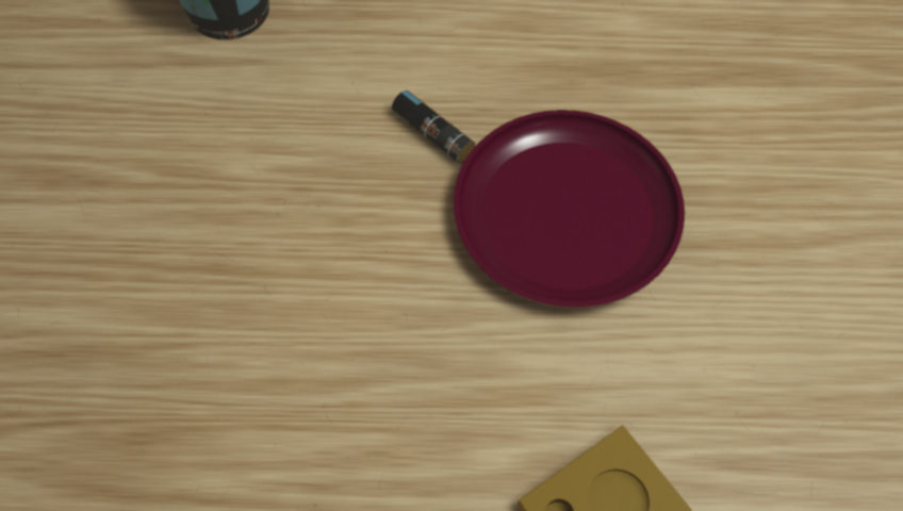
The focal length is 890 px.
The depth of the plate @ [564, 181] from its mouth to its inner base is 1.3 centimetres.
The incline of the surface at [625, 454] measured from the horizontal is 0 deg.
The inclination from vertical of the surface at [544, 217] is 90 deg.
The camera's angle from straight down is 28 deg.
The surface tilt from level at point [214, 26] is 84 deg.
